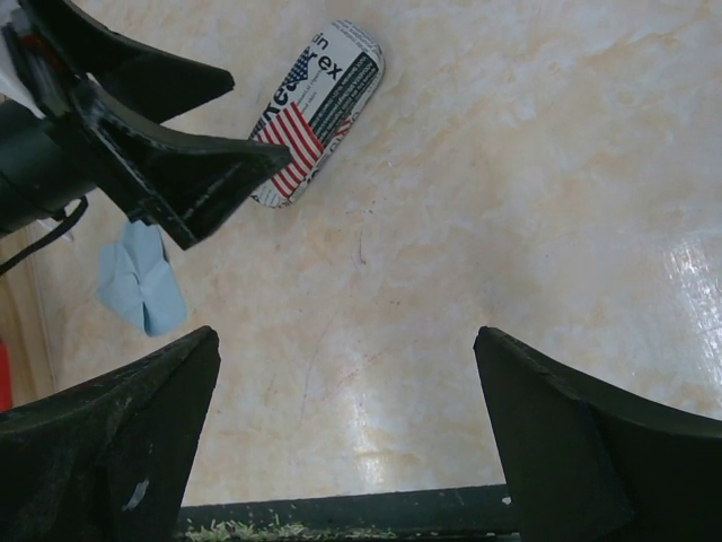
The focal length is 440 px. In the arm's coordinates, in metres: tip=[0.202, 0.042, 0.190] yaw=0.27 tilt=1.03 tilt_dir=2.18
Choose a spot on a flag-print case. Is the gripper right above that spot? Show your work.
Flag-print case: at (320, 107)
Going straight down, the gripper lands at: (478, 319)
Gap right in the picture ≈ -0.110 m
Gap up in the picture ≈ 0.159 m
Picture right, in the arm's axes = (cos(yaw), sin(yaw)) = (cos(0.27), sin(0.27)) = (0.964, 0.267)
Picture up, in the arm's axes = (-sin(yaw), cos(yaw)) = (-0.267, 0.964)
Move = gap right * picture right + gap up * picture up = -0.110 * (0.964, 0.267) + 0.159 * (-0.267, 0.964) = (-0.148, 0.124) m
Goal = tip + move = (0.202, 0.042) + (-0.148, 0.124) = (0.054, 0.166) m
Distance to move = sqrt((-0.148)^2 + 0.124^2) = 0.193 m
Lined up (within 0.02 m)? 0.193 >= 0.02, so no
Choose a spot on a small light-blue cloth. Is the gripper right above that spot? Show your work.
Small light-blue cloth: at (141, 277)
Going straight down, the gripper lands at: (478, 319)
Gap right in the picture ≈ -0.363 m
Gap up in the picture ≈ 0.036 m
Picture right, in the arm's axes = (cos(yaw), sin(yaw)) = (cos(0.27), sin(0.27)) = (0.964, 0.267)
Picture up, in the arm's axes = (-sin(yaw), cos(yaw)) = (-0.267, 0.964)
Move = gap right * picture right + gap up * picture up = -0.363 * (0.964, 0.267) + 0.036 * (-0.267, 0.964) = (-0.360, -0.062) m
Goal = tip + move = (0.202, 0.042) + (-0.360, -0.062) = (-0.158, -0.020) m
Distance to move = sqrt((-0.360)^2 + (-0.062)^2) = 0.365 m
Lined up (within 0.02 m)? 0.365 >= 0.02, so no
